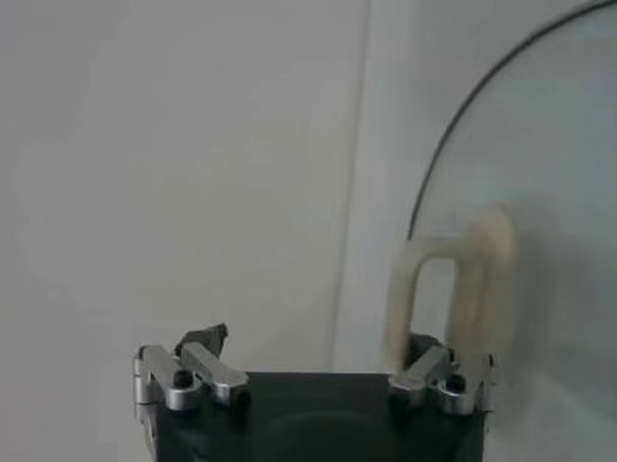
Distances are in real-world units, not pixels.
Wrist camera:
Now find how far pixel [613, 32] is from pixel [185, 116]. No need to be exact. 41 centimetres
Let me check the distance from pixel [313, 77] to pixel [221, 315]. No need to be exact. 31 centimetres
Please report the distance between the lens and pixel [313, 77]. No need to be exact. 48 centimetres
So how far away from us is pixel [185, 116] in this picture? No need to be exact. 47 centimetres
